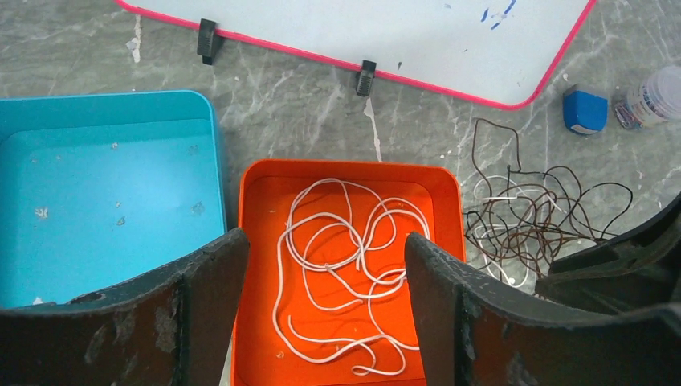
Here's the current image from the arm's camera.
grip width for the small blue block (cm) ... 4.9
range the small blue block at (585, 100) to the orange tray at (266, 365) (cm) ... 43.9
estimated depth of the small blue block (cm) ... 39.5
